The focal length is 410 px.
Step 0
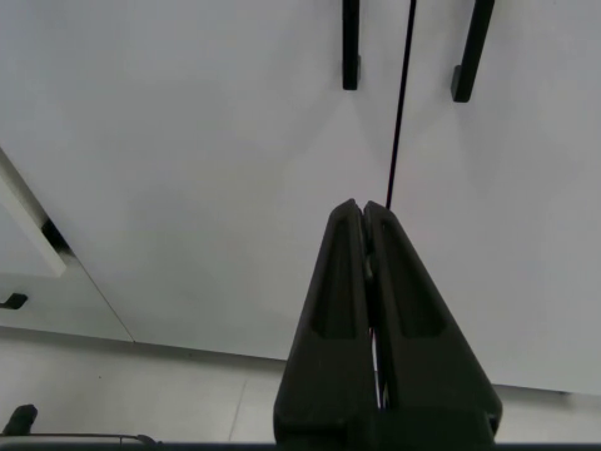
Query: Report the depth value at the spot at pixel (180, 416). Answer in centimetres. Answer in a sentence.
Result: The estimated depth of the spot at pixel (180, 416) from the camera is 70.0 cm.
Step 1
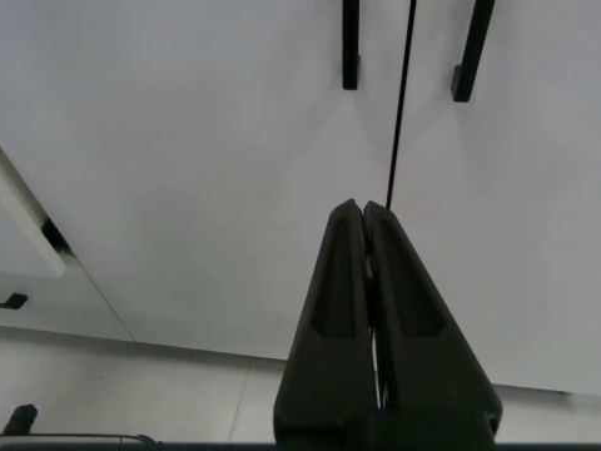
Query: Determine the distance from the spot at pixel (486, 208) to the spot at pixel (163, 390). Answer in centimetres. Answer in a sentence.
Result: The spot at pixel (163, 390) lies at a distance from the spot at pixel (486, 208) of about 63.2 cm.
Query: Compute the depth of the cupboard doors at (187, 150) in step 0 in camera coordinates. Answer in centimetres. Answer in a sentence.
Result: In camera coordinates, the cupboard doors at (187, 150) in step 0 has a depth of 36.3 cm.
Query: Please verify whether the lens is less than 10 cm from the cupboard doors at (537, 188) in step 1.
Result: No.
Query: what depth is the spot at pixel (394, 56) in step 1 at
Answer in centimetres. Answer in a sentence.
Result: Judging by eye, the spot at pixel (394, 56) in step 1 is 26.8 cm from the camera.
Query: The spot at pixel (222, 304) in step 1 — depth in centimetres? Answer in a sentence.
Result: The distance from the camera to the spot at pixel (222, 304) in step 1 is 55.7 cm.
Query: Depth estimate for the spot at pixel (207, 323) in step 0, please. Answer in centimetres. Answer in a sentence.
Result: The spot at pixel (207, 323) in step 0 is at a depth of 60.5 cm.
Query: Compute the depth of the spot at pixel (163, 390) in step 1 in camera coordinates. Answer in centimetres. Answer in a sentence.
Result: The z-distance from the camera to the spot at pixel (163, 390) in step 1 is 73.1 cm.
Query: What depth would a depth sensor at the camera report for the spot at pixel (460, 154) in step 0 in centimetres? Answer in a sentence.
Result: The estimated depth of the spot at pixel (460, 154) in step 0 from the camera is 31.2 cm.
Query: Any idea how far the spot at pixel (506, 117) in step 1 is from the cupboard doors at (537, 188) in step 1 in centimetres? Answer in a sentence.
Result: In the real scene, the spot at pixel (506, 117) in step 1 and the cupboard doors at (537, 188) in step 1 are separated by 8.0 cm, point to point.
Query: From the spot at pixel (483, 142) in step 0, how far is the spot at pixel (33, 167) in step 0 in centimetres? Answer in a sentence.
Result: The spot at pixel (483, 142) in step 0 and the spot at pixel (33, 167) in step 0 sit about 41.5 cm from each other.
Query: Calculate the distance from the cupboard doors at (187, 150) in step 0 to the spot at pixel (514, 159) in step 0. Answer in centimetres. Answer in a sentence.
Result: The real-world distance between the cupboard doors at (187, 150) in step 0 and the spot at pixel (514, 159) in step 0 is approximately 27.1 cm.
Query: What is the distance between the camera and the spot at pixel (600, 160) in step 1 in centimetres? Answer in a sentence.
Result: Seen from the camera, the spot at pixel (600, 160) in step 1 lies at a depth of 29.4 cm.
